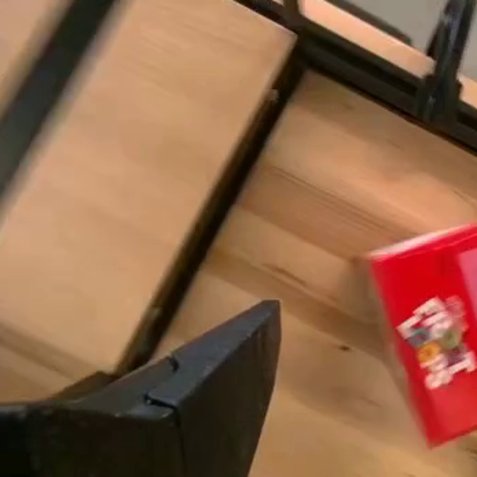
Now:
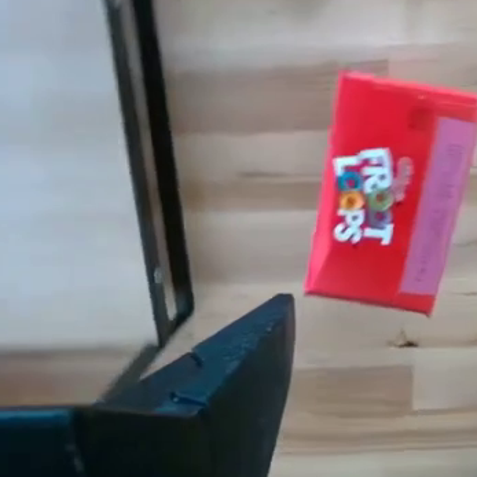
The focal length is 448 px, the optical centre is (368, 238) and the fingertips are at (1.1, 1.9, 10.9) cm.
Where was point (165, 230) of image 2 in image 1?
[179, 277]
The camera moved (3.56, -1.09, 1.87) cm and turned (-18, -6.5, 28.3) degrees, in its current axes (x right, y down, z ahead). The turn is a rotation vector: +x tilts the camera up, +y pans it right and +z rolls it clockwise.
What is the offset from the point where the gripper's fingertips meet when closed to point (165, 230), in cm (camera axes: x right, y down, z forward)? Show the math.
In image 1: (179, 277)
Lens distortion: small
Without the rotation = (179, 277) rotated by (18, 6.5, -28.3) degrees = (241, 212)
Parallax in x = 241 − 165 = 76 px
Pixels from centre = 241 − 368 = -127 px
Depth = (focal length × move right − pixels from centre × move ahead) / parallax = (448 × 3.56 − (-127) × 1.87) / 76 = (1594.88 − (-237.49)) / 76 = 1832.37 / 76 = 24.1 cm
Right of the camera = (x − centre x) × depth / focal length = (165 − 368) × 24.1 / 448 = -10.9 cm
Down from the camera = (y − centre y) × depth / focal length = (230 − 238) × 24.1 / 448 = -0.4 cm
From the fingertips = (right, down, depth) − fingertips = (-10.9, -0.4, 24.1) − (1.1, 1.9, 10.9) = (-12.0, -2.3, 13.2) cm
If I closed now, would that point be between the fingertips? no
